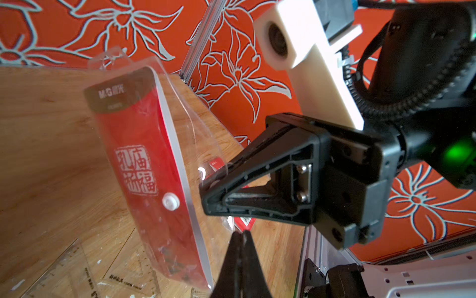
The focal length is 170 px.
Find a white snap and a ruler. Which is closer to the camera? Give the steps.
White snap: at (171, 201), depth ≈ 11.9 cm
Ruler: at (67, 280), depth ≈ 20.4 cm
Comparison: 11.9 < 20.4
Answer: white snap
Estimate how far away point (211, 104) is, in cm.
72.8
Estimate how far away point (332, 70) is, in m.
0.102
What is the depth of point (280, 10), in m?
0.089
